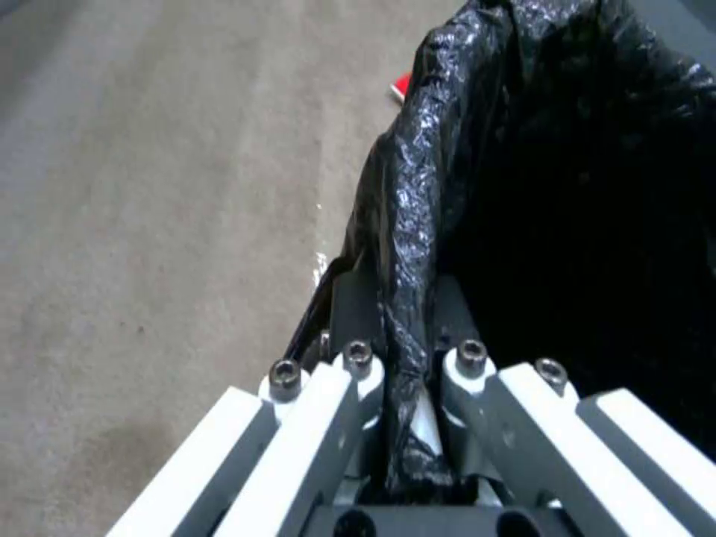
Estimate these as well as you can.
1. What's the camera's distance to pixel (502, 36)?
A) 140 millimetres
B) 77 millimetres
A) 140 millimetres
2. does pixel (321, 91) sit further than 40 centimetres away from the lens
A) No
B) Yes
B) Yes
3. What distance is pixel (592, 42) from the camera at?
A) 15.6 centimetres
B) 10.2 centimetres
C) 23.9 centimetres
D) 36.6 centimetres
A) 15.6 centimetres
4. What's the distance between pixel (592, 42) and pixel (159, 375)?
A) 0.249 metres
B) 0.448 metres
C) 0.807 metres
B) 0.448 metres
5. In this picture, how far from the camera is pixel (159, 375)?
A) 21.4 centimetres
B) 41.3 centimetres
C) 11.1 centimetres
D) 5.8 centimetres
B) 41.3 centimetres
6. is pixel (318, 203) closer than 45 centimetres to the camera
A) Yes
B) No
B) No
